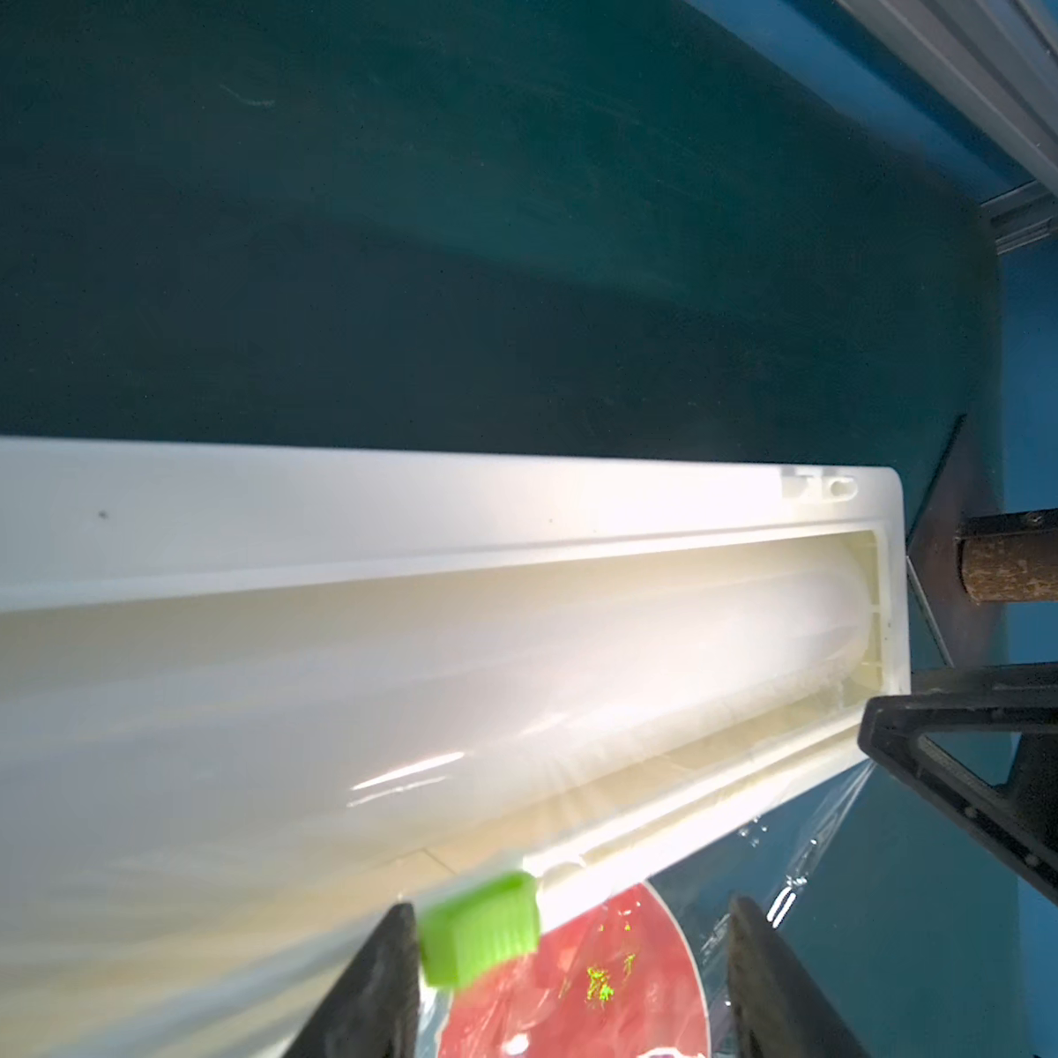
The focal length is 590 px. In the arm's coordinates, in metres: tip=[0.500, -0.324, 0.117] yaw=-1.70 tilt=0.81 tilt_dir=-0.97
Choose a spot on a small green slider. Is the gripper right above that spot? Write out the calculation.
Small green slider: at (477, 931)
Where the gripper would land: (372, 757)
Offset right in the image: about -0.008 m (as if seen from straight overhead; perspective puts the point's pixel right of the landing spot)
Offset up in the image: about -0.011 m
Image right, in the arm's axes = (cos(yaw), sin(yaw)) = (cos(-1.70), sin(-1.70)) = (-0.129, -0.992)
Image up, in the arm's axes = (-sin(yaw), cos(yaw)) = (0.992, -0.129)
Move = offset right * image right + offset up * image up = -0.008 * (-0.129, -0.992) + (-0.011) * (0.992, -0.129) = (-0.010, 0.009) m
New position = tip + move = (0.500, -0.324) + (-0.010, 0.009) = (0.490, -0.315) m
Length of the move = sqrt((-0.010)^2 + 0.009^2) = 0.013 m
Lined up (within 0.02 m)? 0.013 < 0.02, so yes
